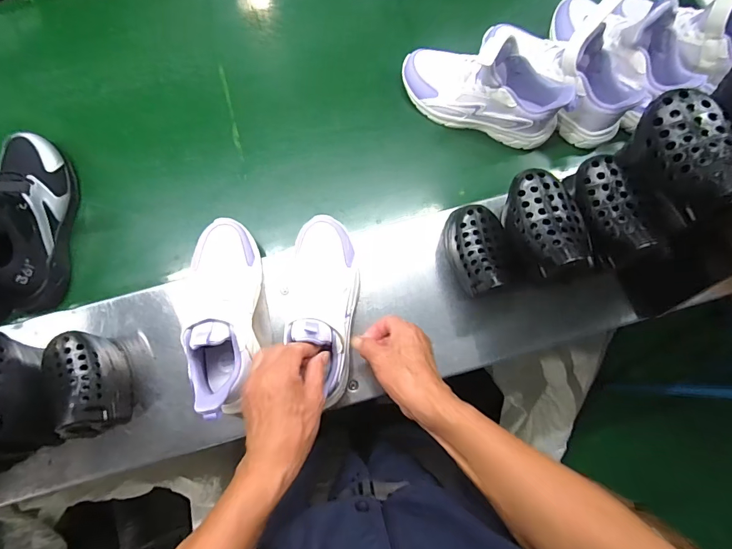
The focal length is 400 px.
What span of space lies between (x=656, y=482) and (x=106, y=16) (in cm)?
208.7

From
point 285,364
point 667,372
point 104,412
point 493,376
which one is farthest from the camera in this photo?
point 667,372

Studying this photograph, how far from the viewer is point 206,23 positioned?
0.656 meters

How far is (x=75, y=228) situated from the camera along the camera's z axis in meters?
0.594

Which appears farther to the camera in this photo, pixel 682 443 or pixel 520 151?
pixel 682 443

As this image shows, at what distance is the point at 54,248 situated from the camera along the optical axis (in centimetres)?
55.5

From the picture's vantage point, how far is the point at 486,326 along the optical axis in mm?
583

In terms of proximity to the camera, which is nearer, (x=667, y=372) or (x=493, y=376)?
(x=493, y=376)

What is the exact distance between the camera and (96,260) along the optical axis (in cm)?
59.1

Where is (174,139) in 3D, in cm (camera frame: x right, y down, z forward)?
(-31.2, -22.1, 62.5)

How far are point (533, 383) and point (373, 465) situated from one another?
861mm

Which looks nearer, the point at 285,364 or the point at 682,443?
the point at 285,364

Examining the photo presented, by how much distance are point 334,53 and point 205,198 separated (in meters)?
0.329

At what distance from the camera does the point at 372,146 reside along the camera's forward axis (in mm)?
639

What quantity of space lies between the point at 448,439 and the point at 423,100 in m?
0.498

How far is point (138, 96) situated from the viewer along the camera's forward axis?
628 mm

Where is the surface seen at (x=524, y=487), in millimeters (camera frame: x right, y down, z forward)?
(133, 178, 344)

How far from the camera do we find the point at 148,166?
2.027 ft

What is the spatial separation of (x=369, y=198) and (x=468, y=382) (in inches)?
26.51

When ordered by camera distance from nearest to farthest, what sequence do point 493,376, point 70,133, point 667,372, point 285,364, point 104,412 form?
point 285,364 → point 104,412 → point 70,133 → point 493,376 → point 667,372

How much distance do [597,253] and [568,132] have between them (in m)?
0.269

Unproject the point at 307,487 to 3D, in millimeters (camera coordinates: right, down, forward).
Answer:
(-61, 219, 415)

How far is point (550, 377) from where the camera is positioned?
1.156 meters
